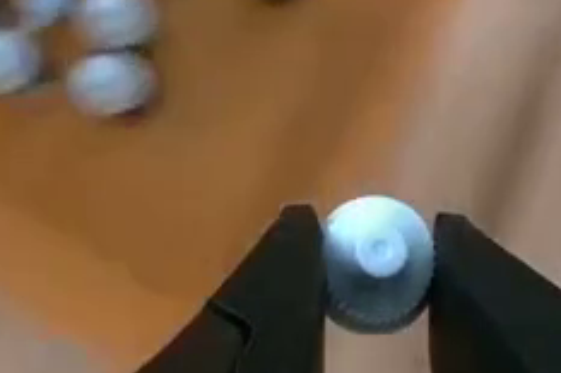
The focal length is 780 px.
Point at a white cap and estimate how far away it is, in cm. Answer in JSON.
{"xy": [111, 80], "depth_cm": 23.6}
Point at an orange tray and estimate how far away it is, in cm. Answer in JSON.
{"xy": [102, 212], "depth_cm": 26.5}
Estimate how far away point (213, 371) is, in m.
0.063
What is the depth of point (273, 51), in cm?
27.3
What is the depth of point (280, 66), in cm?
27.2
